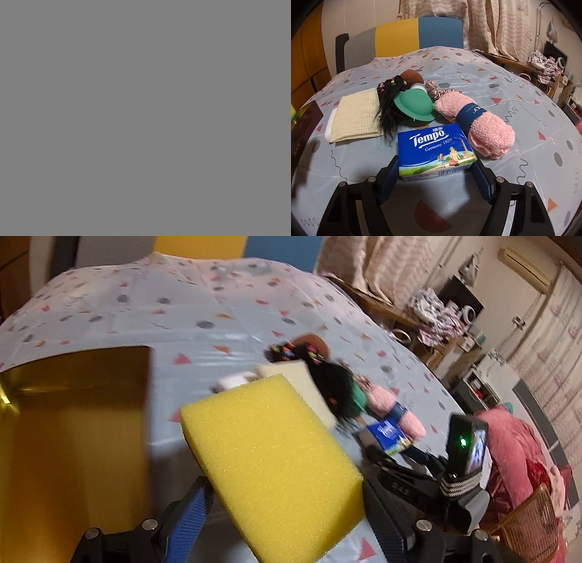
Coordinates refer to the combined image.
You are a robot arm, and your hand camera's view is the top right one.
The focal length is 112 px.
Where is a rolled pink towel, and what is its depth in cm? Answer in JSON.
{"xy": [482, 125], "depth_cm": 11.7}
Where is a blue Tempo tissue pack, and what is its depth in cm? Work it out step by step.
Position in the image: (434, 145)
Edges: (398, 158), (470, 145)
Apparent span = √((470 - 398)² + (158 - 145)²) = 73 px
Real span ≈ 6.9 cm
Distance from the camera = focal length · real span / apparent span = 112 · 6.9 / 73 = 10.6 cm
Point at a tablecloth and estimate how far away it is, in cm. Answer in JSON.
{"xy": [491, 72], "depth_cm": 33.4}
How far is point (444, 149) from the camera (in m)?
0.103
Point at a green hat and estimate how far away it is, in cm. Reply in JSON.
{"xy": [414, 106], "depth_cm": 15.2}
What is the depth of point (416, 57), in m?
0.566
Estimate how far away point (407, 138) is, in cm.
11.2
